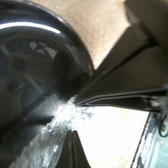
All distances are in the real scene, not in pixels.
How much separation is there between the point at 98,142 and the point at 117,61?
0.442ft

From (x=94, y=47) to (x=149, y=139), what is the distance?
0.271m

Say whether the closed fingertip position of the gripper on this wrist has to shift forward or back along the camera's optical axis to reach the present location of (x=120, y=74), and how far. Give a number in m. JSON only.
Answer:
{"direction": "back", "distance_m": 0.031}

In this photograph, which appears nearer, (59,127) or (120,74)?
(120,74)

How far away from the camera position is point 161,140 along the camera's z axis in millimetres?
315

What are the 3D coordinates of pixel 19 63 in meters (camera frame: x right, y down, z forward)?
(-0.066, -0.020, 0.088)

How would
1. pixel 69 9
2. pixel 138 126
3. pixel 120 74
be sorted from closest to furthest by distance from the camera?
pixel 120 74
pixel 69 9
pixel 138 126

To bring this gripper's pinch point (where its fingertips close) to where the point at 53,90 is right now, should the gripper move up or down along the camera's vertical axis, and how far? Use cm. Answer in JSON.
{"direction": "up", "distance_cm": 4.2}

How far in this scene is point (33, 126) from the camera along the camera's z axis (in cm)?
9.1

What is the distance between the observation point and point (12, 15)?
82mm

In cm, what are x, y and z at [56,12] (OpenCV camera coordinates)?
(-3.7, -8.9, 12.0)

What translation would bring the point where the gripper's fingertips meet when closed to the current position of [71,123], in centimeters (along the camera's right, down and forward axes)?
(-0.3, -0.4, 1.9)

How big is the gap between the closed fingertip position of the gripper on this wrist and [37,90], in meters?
0.057

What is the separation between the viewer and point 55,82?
0.358 ft

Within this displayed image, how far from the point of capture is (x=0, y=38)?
0.258ft

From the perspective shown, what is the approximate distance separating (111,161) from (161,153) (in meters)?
0.233

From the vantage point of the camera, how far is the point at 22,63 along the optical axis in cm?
8.9

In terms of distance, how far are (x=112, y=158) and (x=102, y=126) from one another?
62mm

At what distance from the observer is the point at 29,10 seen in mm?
87

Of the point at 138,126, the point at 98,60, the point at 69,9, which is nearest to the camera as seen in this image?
the point at 69,9

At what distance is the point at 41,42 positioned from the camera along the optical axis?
101 mm

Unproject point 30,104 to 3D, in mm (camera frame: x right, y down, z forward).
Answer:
(-56, 20, 91)

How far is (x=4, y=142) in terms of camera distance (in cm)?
7.7

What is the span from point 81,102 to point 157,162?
0.332 meters

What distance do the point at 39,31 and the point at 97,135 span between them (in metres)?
0.160
